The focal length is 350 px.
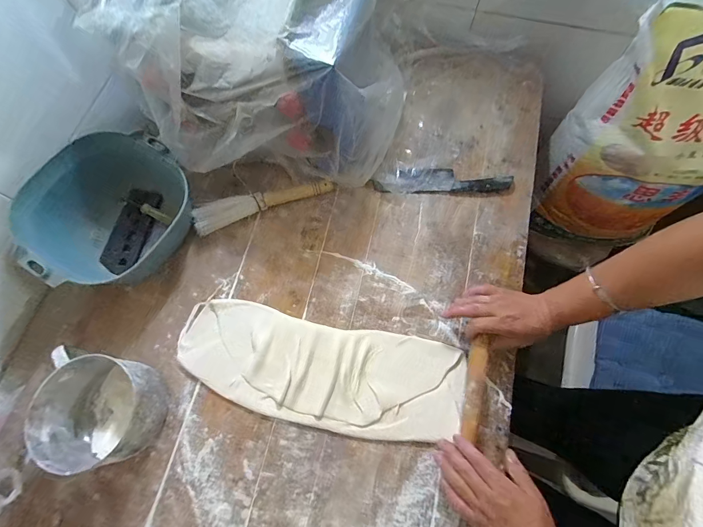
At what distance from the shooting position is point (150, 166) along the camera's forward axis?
61.9 centimetres

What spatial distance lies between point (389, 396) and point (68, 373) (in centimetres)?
46.1

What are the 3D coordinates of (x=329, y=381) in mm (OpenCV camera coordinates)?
(-33, 180, 531)

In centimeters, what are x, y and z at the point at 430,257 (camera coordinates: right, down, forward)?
(13.9, -1.1, 61.1)

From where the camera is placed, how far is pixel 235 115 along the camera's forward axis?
0.502m

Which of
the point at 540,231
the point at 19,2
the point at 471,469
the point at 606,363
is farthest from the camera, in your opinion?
the point at 540,231

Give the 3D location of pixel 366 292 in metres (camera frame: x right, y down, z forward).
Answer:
(0.025, 0.050, 0.596)

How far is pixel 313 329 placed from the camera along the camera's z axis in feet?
1.841

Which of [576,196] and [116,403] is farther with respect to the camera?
[576,196]

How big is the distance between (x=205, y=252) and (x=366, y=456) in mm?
431

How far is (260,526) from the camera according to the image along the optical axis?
1.584 feet

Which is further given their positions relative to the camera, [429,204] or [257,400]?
[429,204]

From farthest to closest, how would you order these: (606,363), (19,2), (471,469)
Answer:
(606,363) > (19,2) > (471,469)

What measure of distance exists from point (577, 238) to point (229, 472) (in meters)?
0.961

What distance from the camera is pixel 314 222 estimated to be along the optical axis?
25.10 inches

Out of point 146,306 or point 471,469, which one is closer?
point 471,469

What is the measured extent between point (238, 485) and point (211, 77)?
22.81 inches

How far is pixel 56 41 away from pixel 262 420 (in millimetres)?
698

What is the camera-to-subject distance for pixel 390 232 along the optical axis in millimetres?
631

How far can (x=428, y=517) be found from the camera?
19.08 inches

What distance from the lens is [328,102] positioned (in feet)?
1.587

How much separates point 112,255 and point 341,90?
1.595 ft

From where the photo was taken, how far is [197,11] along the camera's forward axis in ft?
1.556
